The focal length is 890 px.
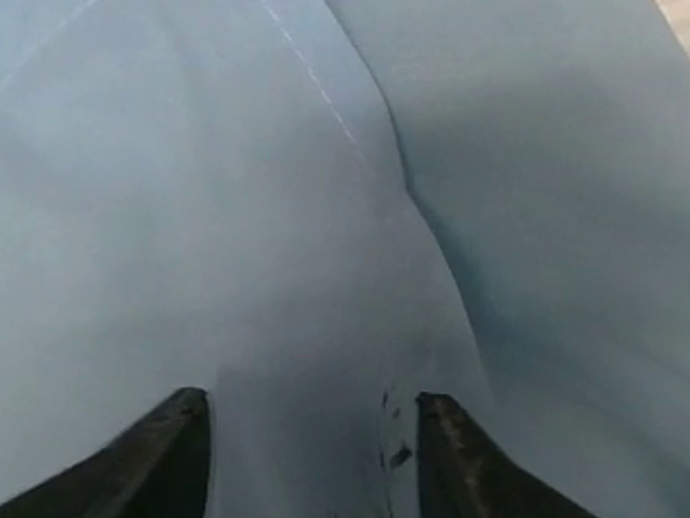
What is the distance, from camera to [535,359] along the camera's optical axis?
0.165 meters

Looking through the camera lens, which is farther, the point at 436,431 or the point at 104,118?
the point at 104,118

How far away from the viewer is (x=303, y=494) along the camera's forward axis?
0.532ft

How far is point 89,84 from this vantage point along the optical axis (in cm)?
17.4

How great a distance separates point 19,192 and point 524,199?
0.097 m

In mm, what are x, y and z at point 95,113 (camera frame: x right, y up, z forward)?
(-48, 28, 173)

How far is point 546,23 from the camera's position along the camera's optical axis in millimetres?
165

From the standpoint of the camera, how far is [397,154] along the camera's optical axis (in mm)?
165

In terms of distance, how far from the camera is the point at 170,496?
4.74 inches

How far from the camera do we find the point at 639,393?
16.0cm

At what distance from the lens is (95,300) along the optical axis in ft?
0.557

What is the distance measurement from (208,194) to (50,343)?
0.138ft

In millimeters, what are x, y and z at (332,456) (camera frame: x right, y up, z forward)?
(-2, -37, 163)

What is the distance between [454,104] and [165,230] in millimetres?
59

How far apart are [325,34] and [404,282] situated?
0.049 m

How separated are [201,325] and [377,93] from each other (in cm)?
5.4

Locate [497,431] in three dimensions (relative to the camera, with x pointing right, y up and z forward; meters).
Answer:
(0.029, -0.032, 0.165)

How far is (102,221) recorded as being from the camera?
171mm

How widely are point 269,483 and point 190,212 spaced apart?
2.08 inches

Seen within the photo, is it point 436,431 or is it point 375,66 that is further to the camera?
point 375,66

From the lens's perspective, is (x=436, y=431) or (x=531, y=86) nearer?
(x=436, y=431)
